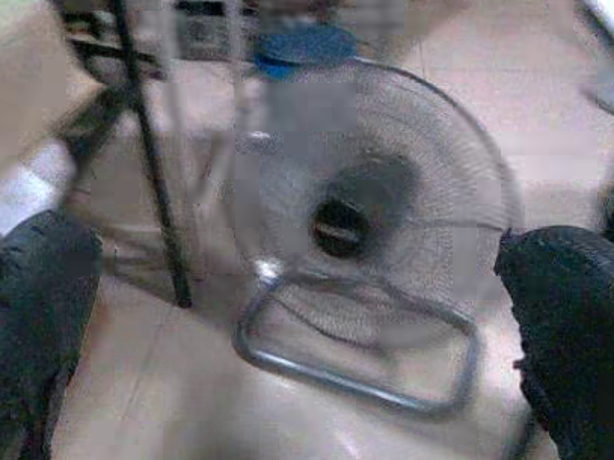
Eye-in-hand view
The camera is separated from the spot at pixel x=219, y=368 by 104.5 cm.
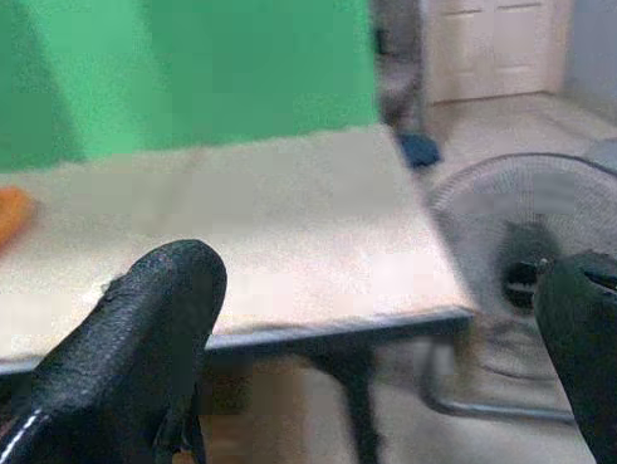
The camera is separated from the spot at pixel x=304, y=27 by 52.7 cm.
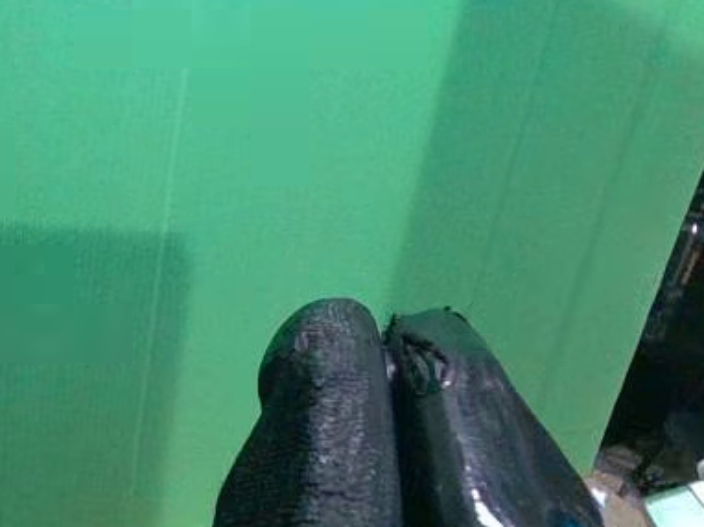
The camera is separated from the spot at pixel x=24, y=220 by 29.1 cm.
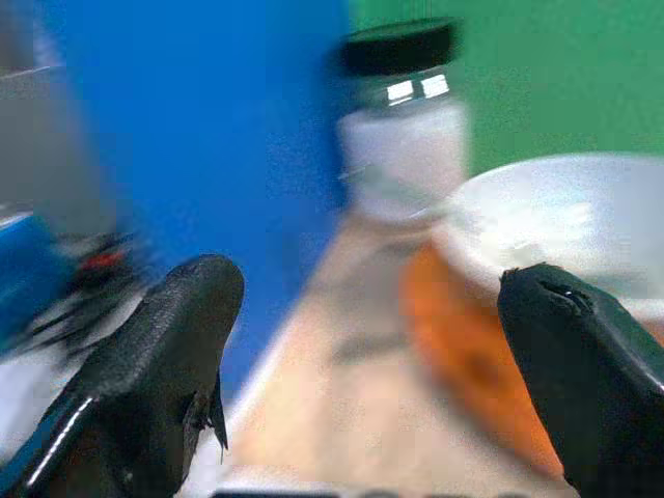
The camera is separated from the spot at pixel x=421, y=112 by 34.1 cm.
